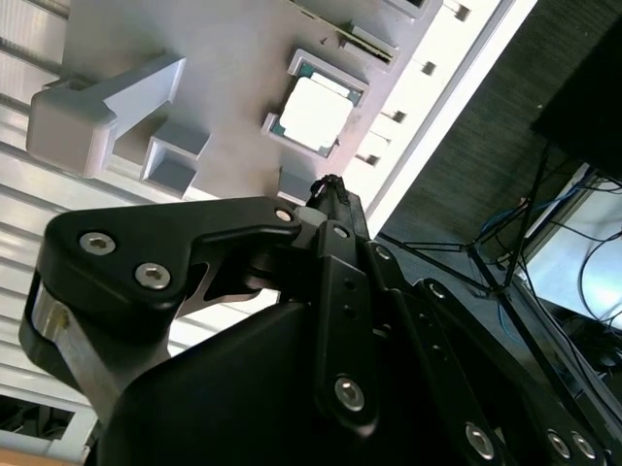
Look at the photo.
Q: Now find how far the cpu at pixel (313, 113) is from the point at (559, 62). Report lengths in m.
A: 1.110 m.
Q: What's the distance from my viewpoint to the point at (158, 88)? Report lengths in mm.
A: 241 mm.
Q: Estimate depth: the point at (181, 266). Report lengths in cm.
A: 8.1 cm.
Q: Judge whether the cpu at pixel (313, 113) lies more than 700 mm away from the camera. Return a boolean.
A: False
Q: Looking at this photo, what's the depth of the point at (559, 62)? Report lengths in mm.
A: 1055 mm.
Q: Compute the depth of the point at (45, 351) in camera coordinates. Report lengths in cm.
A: 8.5 cm.
